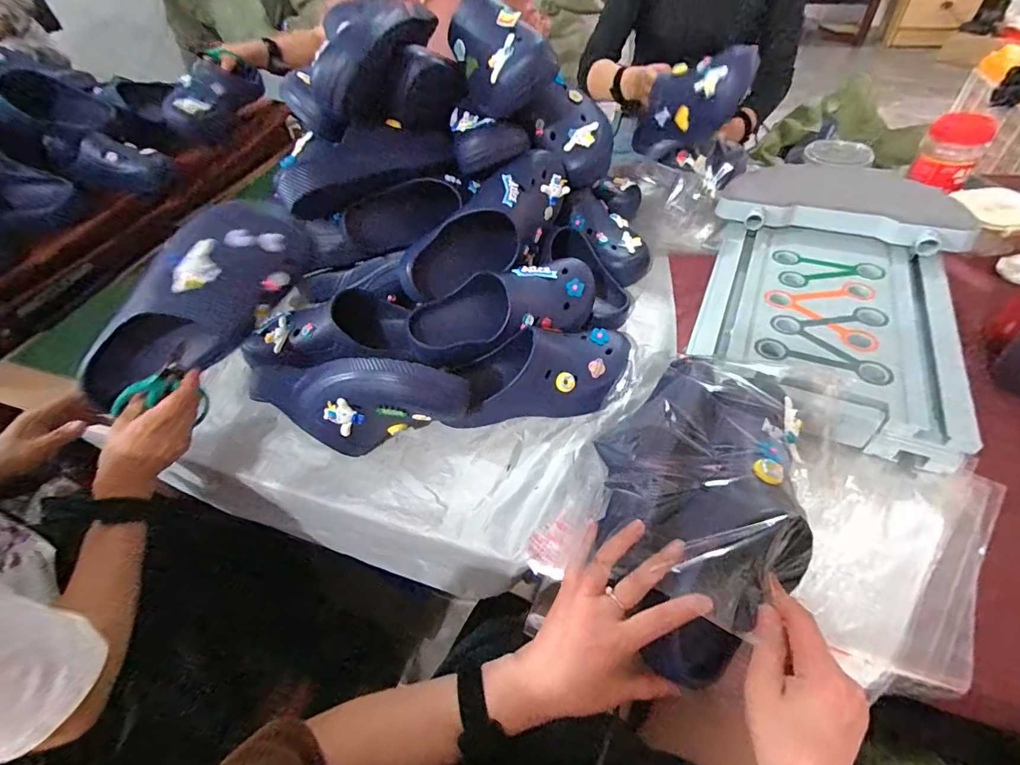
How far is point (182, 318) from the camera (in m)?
0.460
